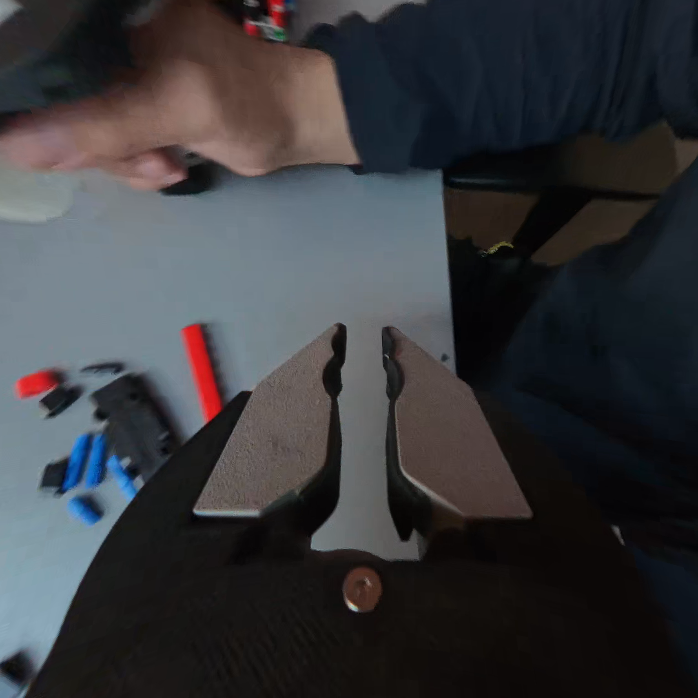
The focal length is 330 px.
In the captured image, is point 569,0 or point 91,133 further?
point 569,0

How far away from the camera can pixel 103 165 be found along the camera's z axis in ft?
0.486

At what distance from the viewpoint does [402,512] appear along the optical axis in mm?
73

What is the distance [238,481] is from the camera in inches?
2.77

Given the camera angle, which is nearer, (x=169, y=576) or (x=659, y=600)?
(x=169, y=576)

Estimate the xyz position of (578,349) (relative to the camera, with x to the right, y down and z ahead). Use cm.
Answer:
(14.3, 0.1, 19.8)

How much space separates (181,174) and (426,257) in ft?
0.469

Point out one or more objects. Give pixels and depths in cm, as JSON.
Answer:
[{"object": "nearby red beam", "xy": [200, 369], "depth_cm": 17.7}]

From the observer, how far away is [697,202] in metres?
0.150

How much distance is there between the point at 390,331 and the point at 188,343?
0.115 meters

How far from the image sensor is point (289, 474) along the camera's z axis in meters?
0.071

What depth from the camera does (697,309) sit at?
140mm

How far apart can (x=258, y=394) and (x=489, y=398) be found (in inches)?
2.58

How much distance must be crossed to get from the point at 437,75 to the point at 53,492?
0.924 ft

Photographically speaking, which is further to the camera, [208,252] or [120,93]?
[208,252]

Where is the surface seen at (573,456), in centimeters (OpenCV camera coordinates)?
(13.3, 6.4, 18.5)

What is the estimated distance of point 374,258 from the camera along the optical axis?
21.1 cm

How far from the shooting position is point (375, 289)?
0.205 meters
